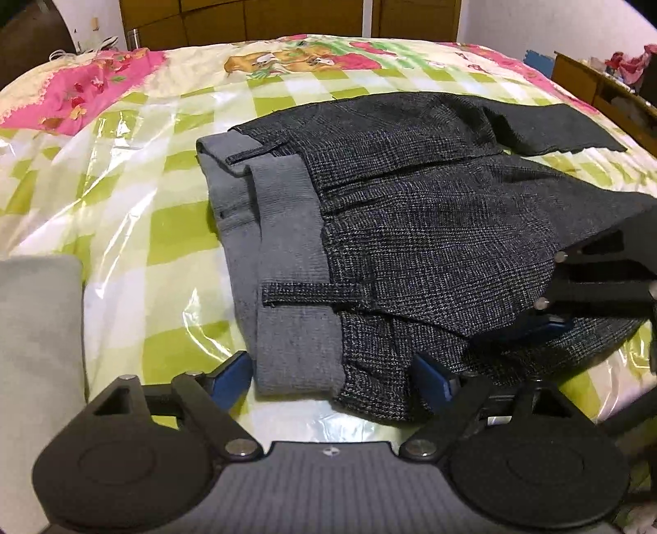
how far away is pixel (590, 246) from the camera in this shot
It's roughly 4.4 inches from the lens.
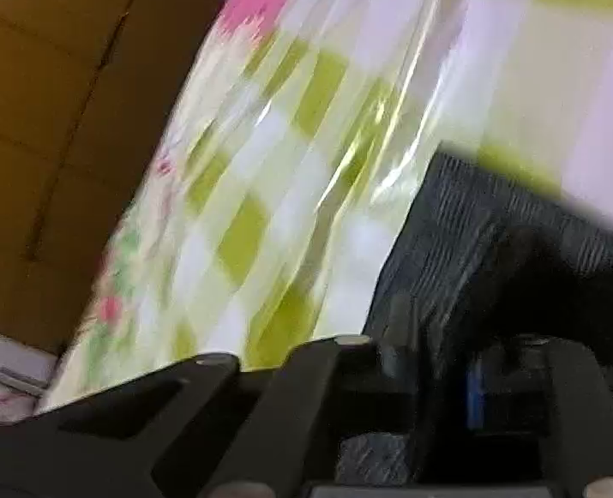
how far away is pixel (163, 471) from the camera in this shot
It's roughly 2.7 inches from the lens.
